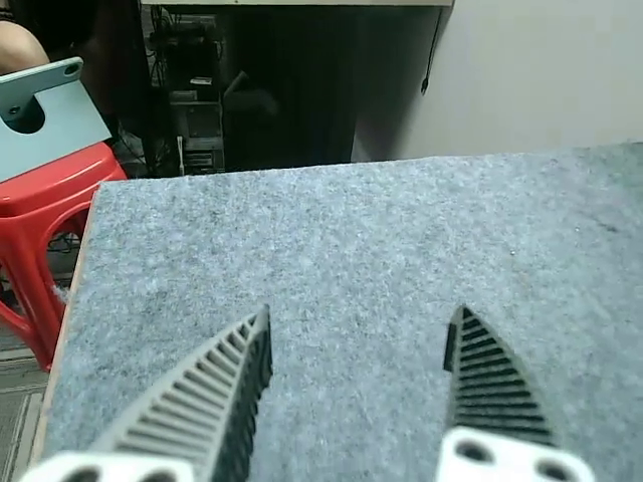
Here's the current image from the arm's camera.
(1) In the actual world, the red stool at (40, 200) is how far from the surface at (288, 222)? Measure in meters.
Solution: Just about 0.686 m.
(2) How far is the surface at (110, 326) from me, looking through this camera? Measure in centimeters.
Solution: It's roughly 25.3 cm from the lens.
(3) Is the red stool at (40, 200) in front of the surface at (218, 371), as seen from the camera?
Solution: Nope
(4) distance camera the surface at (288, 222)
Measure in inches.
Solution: That's 13.0 in.
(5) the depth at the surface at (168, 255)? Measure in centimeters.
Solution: The camera is 29.8 cm from the surface at (168, 255).
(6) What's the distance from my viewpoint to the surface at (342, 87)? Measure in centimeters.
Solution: 105.1 cm, roughly.
